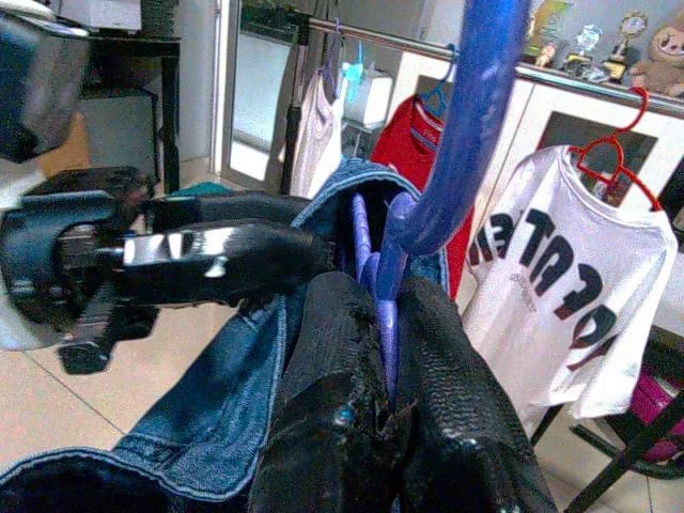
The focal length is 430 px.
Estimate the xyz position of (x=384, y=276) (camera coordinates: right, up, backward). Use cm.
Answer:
(0.8, -0.5, -7.9)

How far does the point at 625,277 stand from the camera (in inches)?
22.81

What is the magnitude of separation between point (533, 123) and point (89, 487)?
1084mm

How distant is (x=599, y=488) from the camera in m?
0.869

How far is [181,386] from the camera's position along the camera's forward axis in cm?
18.5

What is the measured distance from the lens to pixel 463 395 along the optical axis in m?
0.060

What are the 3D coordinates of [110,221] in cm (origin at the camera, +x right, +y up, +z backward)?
(-7.8, 1.0, -14.9)

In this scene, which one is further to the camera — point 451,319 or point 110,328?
point 110,328

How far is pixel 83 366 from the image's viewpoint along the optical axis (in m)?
0.132

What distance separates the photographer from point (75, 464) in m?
0.127

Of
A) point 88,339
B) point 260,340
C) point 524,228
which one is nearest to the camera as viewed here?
point 88,339

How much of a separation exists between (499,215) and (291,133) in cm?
42.8

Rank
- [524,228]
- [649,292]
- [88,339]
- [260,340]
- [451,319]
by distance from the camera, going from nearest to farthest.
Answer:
[451,319]
[88,339]
[260,340]
[649,292]
[524,228]

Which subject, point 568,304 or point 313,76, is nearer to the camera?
point 568,304

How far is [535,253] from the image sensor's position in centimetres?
72.4

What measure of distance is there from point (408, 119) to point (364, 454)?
31.17 inches

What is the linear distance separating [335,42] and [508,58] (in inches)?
32.22

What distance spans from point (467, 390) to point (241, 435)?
12.4 centimetres

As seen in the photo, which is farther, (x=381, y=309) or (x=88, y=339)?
(x=88, y=339)

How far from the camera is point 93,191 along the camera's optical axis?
150 millimetres

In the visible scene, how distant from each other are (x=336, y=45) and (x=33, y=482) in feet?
2.619

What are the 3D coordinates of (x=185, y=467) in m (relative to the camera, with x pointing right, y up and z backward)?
(-0.053, -0.076, -0.151)

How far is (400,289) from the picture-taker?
81 mm
